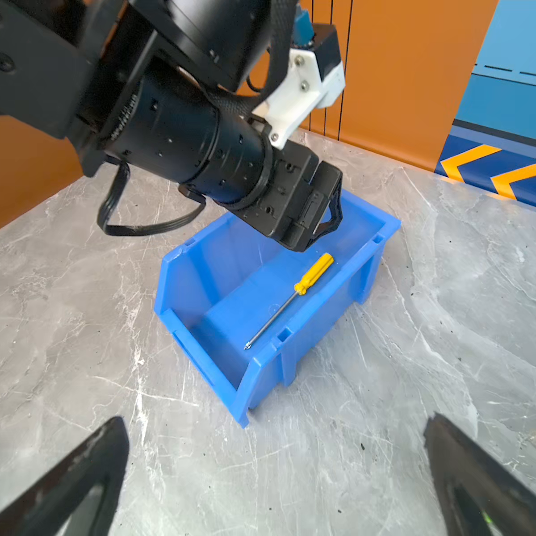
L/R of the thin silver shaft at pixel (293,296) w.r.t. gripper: right
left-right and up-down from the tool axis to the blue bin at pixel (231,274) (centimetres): left by 5.6, down by 10.8
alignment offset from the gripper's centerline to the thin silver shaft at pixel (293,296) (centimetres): right by 2.6, down by 13.4
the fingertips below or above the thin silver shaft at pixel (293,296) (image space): below
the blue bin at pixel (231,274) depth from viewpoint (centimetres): 39.6
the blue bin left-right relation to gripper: left
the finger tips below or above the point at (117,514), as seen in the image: above
